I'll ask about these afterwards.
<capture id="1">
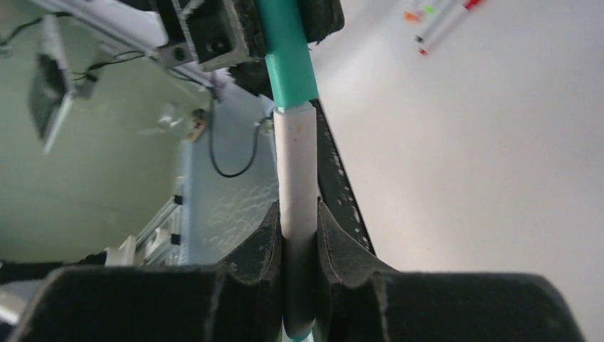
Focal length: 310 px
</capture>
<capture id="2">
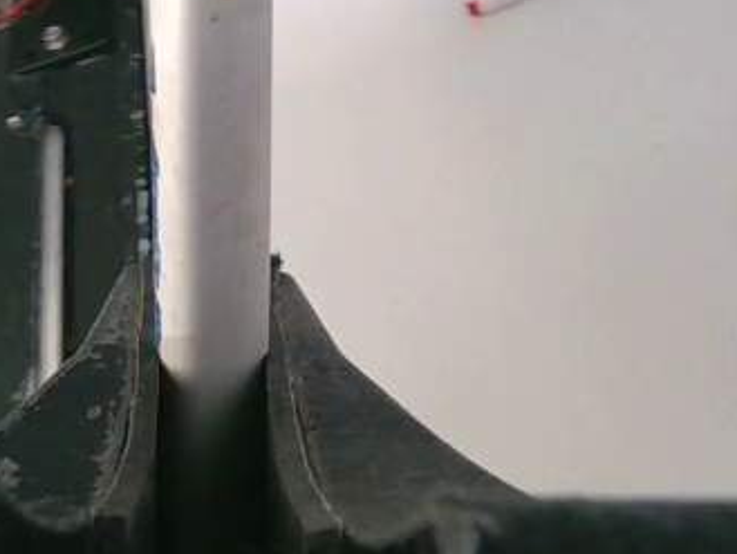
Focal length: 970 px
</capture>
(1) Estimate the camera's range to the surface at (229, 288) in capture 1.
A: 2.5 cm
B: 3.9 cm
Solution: B
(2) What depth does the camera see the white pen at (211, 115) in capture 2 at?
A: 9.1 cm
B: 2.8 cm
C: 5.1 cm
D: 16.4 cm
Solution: A
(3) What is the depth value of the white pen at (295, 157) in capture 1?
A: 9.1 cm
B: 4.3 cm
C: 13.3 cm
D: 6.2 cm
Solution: A
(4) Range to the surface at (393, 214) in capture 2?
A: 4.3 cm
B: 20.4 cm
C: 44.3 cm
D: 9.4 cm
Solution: C
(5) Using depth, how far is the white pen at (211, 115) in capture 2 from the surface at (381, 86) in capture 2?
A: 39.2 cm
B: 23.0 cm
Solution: A
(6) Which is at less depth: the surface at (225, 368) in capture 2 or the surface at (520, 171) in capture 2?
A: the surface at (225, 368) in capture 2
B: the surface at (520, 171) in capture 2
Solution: A
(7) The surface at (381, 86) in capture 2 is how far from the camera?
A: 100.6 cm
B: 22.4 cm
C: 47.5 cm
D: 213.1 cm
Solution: C
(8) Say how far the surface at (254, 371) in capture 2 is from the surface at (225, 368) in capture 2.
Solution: 0.3 cm.
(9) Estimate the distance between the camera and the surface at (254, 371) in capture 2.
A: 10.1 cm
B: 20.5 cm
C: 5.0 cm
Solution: A
